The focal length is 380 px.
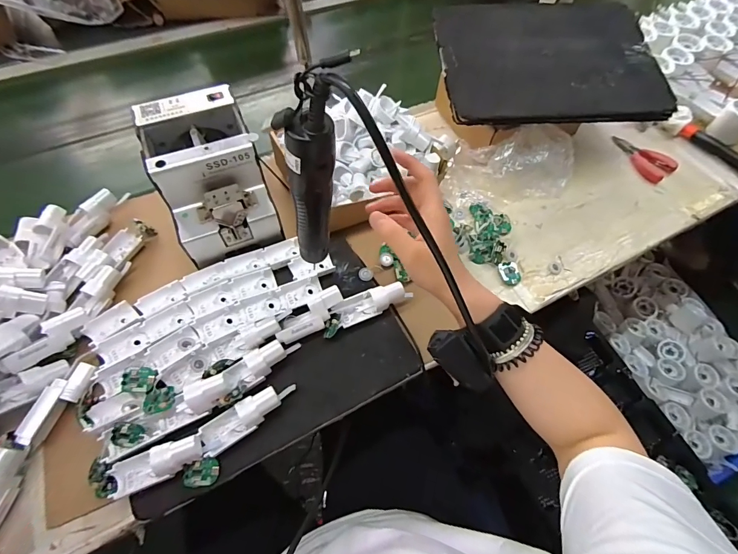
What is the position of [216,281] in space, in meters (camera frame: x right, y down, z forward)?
(-0.200, 0.006, 0.501)

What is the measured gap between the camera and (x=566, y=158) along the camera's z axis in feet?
2.038

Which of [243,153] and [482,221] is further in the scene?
[482,221]

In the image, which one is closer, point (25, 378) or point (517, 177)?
point (25, 378)

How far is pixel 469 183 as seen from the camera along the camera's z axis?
61.1 cm

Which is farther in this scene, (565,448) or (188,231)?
(188,231)

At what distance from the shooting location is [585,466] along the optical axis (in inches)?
12.23

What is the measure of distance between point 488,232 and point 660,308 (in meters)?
0.692

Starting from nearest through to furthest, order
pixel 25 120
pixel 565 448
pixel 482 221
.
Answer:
pixel 565 448
pixel 482 221
pixel 25 120

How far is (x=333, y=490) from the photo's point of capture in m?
0.587

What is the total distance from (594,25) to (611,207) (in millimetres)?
306

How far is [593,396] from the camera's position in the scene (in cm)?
36.2

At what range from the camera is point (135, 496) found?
1.303ft

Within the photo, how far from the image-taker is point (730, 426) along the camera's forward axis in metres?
0.838

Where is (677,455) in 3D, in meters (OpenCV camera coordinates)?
(0.515, 0.297, 0.627)

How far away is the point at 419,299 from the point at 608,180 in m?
0.417

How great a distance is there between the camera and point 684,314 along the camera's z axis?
939 millimetres

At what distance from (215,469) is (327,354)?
17.2cm

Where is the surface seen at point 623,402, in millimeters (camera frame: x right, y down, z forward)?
(457, 226, 677)

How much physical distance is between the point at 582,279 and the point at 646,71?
0.360 meters

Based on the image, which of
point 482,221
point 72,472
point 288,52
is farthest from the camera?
point 288,52

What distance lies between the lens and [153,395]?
1.394 ft

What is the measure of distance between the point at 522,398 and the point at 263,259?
1.207 feet
